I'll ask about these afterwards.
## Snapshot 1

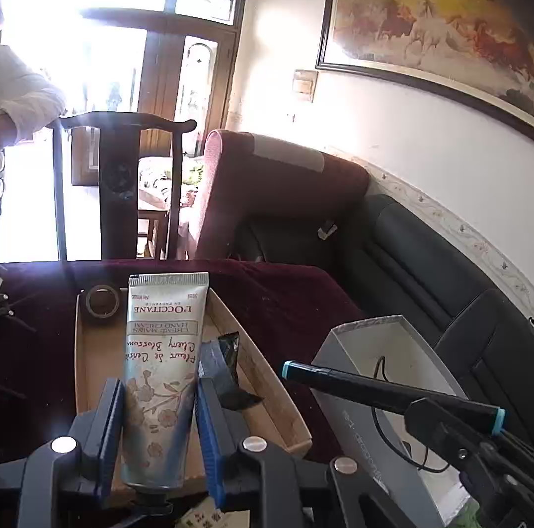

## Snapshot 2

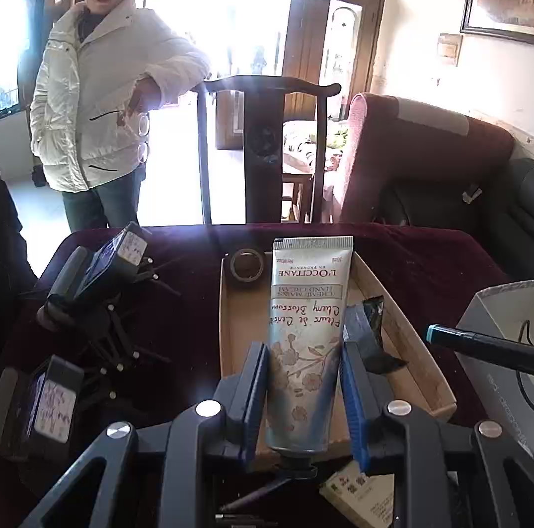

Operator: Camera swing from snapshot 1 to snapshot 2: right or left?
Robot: left
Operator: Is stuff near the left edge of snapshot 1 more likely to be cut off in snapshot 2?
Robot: no
